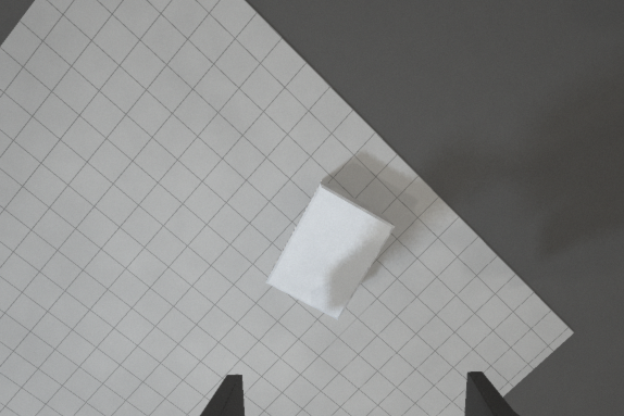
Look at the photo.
Input: How far does the block sit to either side of the jaws? Answer in a sentence.
Output: The horizontal offset in the image from the tool tip to the block is 0.5 inches left.
Input: which way to nudge the arm for the point at (257, 368), left or right
Answer in a sentence.
Output: The lateral correction needed for the point at (257, 368) is to the left.
Input: Please estimate the fingertips' distance from the point at (620, 380). Answer in a sentence.
Output: The Euclidean distance from the gripper fingertips to the point at (620, 380) is 9.2 inches.
Input: Along the gripper's pointing direction, would the block lie beyond a 1.6 inches advance? Write 1 for yes and 0 for no.
Output: 1
